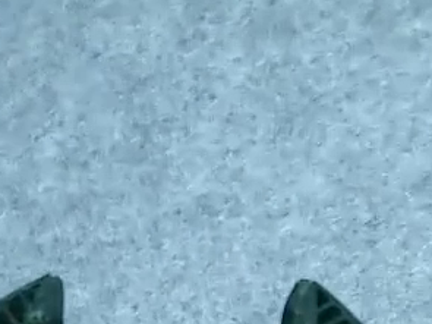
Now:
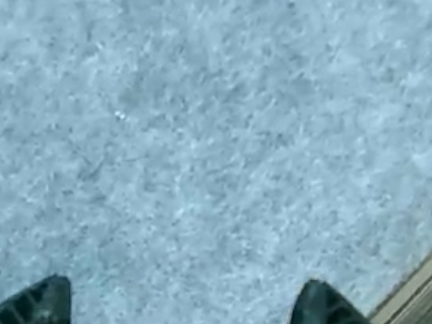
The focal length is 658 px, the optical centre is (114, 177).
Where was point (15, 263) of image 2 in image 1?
[306, 262]
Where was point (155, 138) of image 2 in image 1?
[422, 217]
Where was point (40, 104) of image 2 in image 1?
[364, 171]
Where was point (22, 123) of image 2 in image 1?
[349, 179]
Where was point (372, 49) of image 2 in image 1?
out of view
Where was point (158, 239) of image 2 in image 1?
[397, 281]
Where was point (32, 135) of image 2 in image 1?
[352, 188]
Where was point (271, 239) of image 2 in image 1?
out of view
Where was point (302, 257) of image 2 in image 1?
out of view
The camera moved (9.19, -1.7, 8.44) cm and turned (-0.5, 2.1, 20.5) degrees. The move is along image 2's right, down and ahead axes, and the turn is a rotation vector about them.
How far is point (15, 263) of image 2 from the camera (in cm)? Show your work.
Same point in image 1: (306, 262)
Lens distortion: small
Corrected for the turn = (306, 262) rotated by (0.5, -2.1, -20.5) degrees = (297, 188)
Disparity in x = 297 - 15 = 282 px
Pixels from centre = 297 - 114 = 183 px
Depth = (focal length × move right - pixels from centre × move ahead) / disparity = (658 × 9.19 - 183 × 8.44) / 282 = (6047.02 - 1544.52) / 282 = 4502.5 / 282 = 16.0 cm
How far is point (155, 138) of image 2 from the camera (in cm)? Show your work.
Same point in image 1: (422, 217)
Lens distortion: small
Corrected for the turn = (422, 217) rotated by (0.5, -2.1, -20.5) degrees = (387, 106)
Disparity in x = 387 - 155 = 232 px
Pixels from centre = 387 - 114 = 273 px
Depth = (focal length × move right - pixels from centre × move ahead) / disparity = (658 × 9.19 - 273 × 8.44) / 232 = (6047.02 - 2304.12) / 232 = 3742.9 / 232 = 16.1 cm
